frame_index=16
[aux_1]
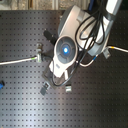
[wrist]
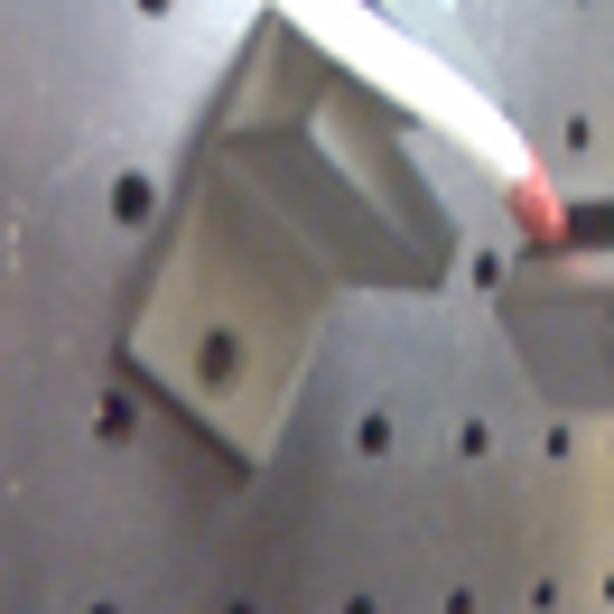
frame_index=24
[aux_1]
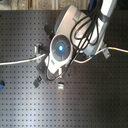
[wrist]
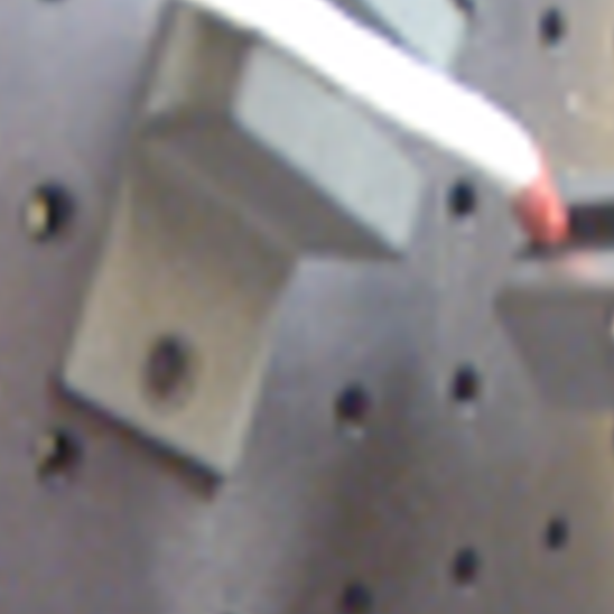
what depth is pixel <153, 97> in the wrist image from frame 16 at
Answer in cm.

Depth: 14.5cm.

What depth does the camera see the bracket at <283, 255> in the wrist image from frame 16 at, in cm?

Approximately 15.6cm.

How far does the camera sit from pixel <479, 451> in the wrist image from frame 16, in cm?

19.0cm from the camera.

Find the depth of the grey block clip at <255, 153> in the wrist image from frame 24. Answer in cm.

11.7cm from the camera.

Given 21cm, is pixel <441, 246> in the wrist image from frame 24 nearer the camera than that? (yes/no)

Yes

